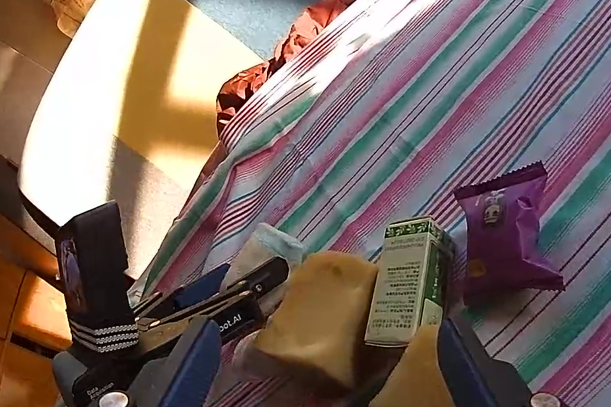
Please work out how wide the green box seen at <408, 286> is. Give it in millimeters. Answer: Just about 40 millimeters.
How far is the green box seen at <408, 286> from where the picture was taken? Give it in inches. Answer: Roughly 8.1 inches from the viewpoint.
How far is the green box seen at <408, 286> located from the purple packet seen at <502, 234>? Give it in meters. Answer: Approximately 0.056 meters.
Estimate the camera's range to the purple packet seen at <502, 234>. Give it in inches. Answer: About 7.0 inches.
